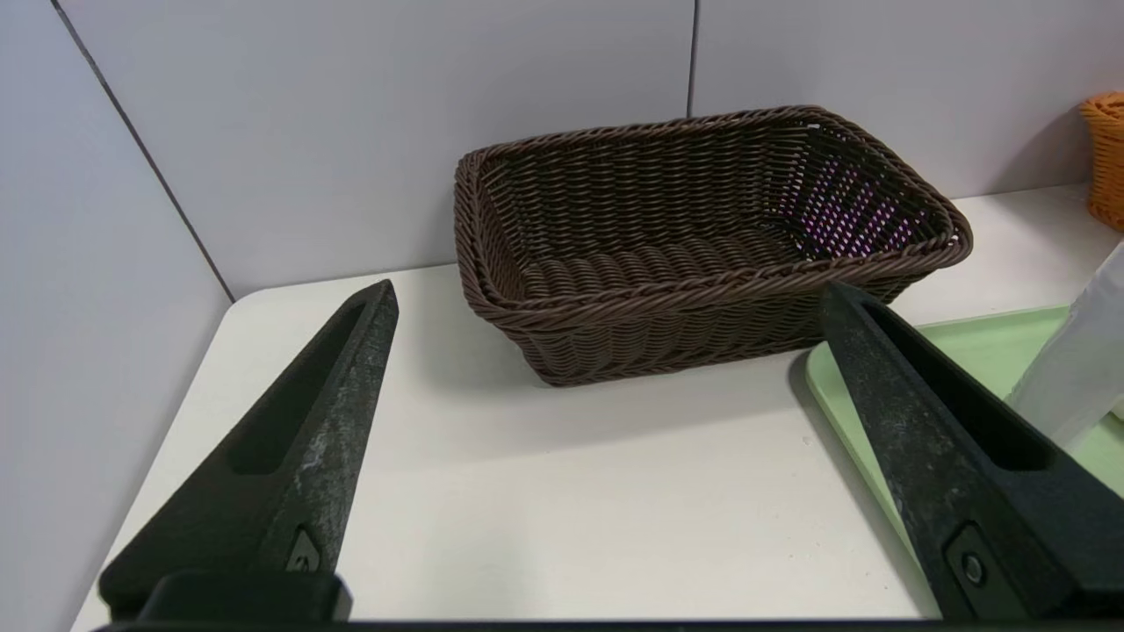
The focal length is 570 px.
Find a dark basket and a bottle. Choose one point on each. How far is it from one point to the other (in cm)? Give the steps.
Dark basket: pixel (657, 238), depth ≈ 48.2 cm
Bottle: pixel (1067, 391), depth ≈ 27.9 cm
Gap in the image plane ≈ 19.7 cm
Depth gap = 48.2 − 27.9 = 20.3 cm
Distance = √(gap in the image plane² + depth gap²) = √(19.7² + 20.3²) = 28.3 cm
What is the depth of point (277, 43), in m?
0.37
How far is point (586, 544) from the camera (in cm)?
30.1
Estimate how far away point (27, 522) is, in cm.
28.5
